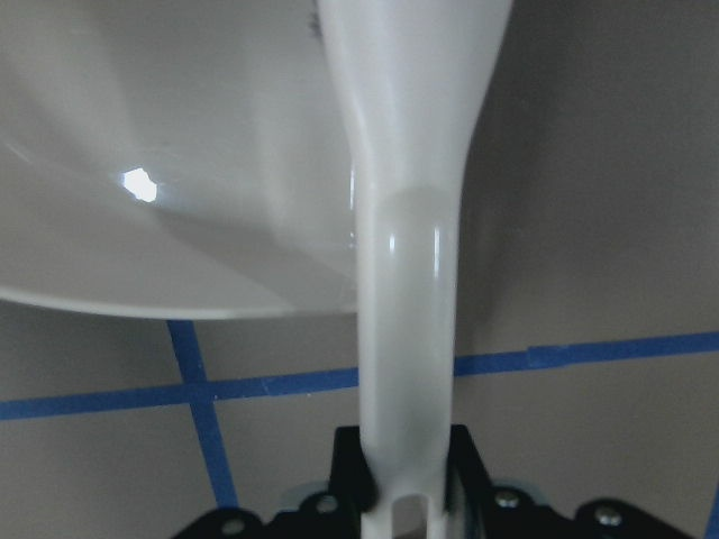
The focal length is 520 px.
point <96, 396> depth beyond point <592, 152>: 35 millimetres
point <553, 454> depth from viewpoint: 238 millimetres
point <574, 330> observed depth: 211 millimetres
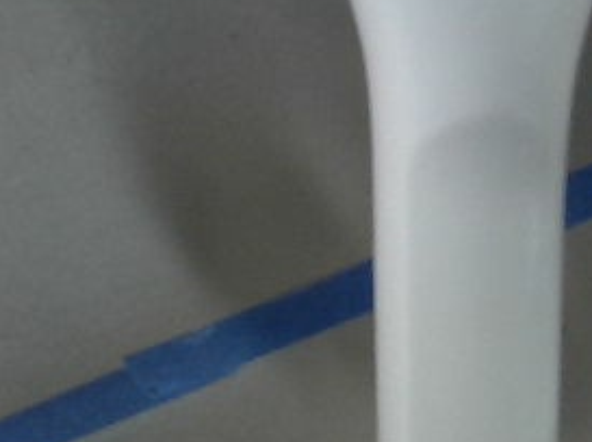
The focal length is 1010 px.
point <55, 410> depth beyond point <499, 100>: 70 millimetres
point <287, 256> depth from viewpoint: 175 millimetres
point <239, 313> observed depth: 179 millimetres
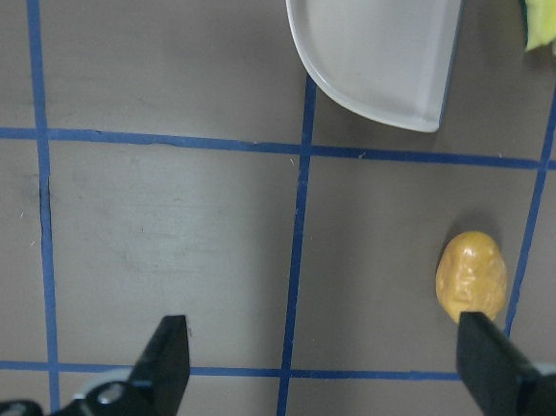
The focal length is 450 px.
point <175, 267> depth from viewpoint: 444 millimetres
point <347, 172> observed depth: 430 millimetres
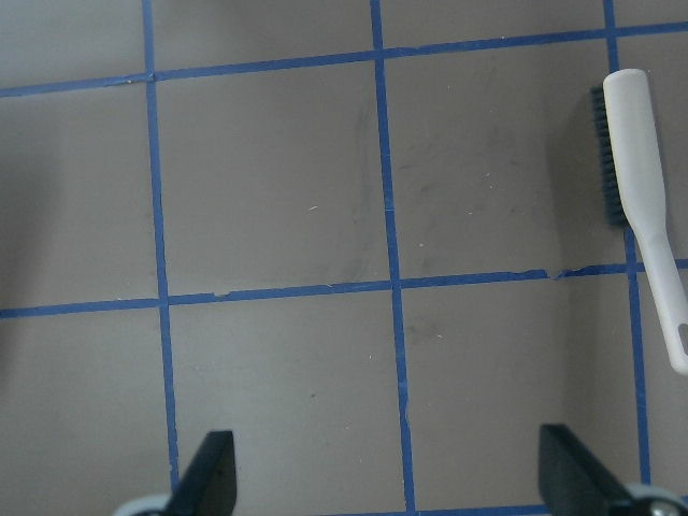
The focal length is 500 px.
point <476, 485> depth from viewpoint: 512 millimetres
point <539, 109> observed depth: 507 millimetres
